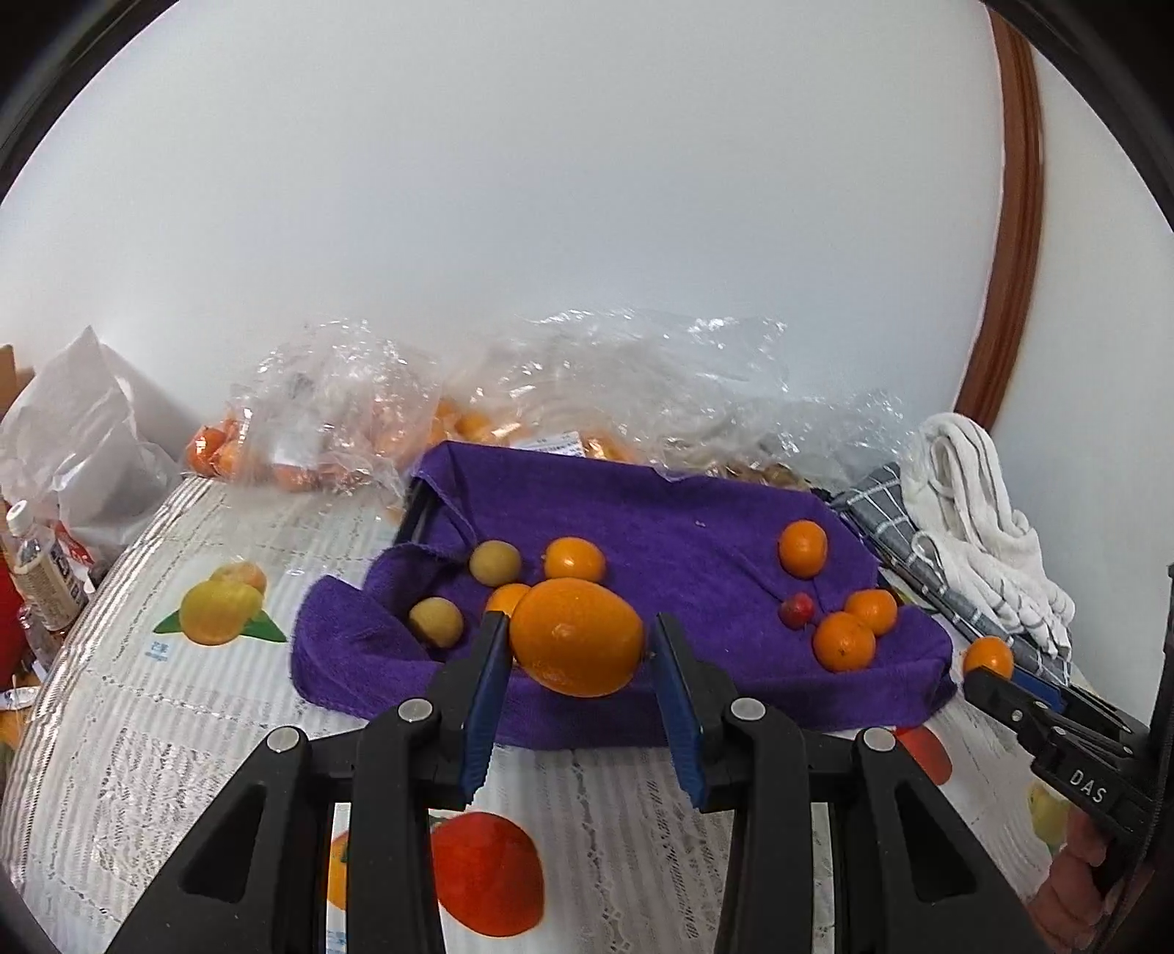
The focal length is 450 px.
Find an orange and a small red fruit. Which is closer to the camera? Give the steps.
Orange: pixel (578, 635), depth ≈ 10.7 cm
Small red fruit: pixel (797, 610), depth ≈ 25.5 cm
Comparison: 10.7 < 25.5
Answer: orange
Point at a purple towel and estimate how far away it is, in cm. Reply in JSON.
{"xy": [661, 529], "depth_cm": 33.6}
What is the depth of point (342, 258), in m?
0.320
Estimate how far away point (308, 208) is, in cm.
28.5
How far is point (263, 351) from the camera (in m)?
0.348
